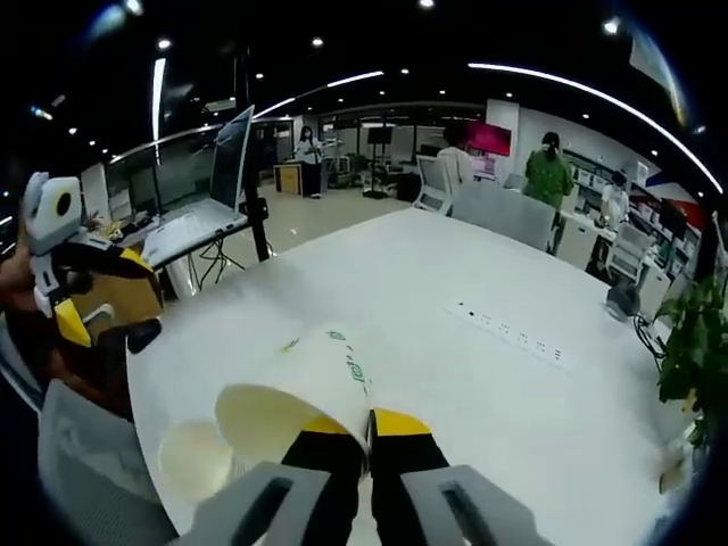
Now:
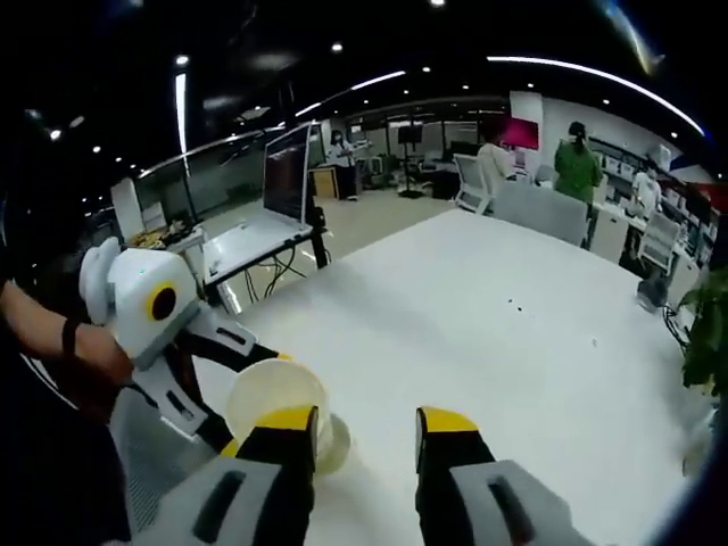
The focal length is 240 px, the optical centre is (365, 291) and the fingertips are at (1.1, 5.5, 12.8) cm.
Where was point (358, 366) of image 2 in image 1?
[278, 367]
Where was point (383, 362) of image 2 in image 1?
[307, 364]
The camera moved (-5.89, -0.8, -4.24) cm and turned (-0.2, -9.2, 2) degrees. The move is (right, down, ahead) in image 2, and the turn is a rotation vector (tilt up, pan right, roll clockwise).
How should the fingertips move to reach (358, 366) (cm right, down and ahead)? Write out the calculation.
In image 1: (278, 367)
Lens distortion: too large to triangulate
Estimated depth ~ 38.6 cm
Right of the camera ~ -1.0 cm
Down from the camera ~ 12.5 cm
From the fingertips = (right, down, depth) - fingertips = (-1.0, 12.5, 38.6) - (1.1, 5.5, 12.8) = (-2.1, 7.0, 25.8) cm
If I closed now, would that point be between the fingertips? no
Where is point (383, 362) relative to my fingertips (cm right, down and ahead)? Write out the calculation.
In image 1: (307, 364)
Lens distortion: too large to triangulate
Estimated depth ~ 38.8 cm
Right of the camera ~ 3.2 cm
Down from the camera ~ 11.8 cm
From the fingertips = (right, down, depth) - fingertips = (3.2, 11.8, 38.8) - (1.1, 5.5, 12.8) = (2.1, 6.3, 26.0) cm
If I closed now, would that point be between the fingertips? no
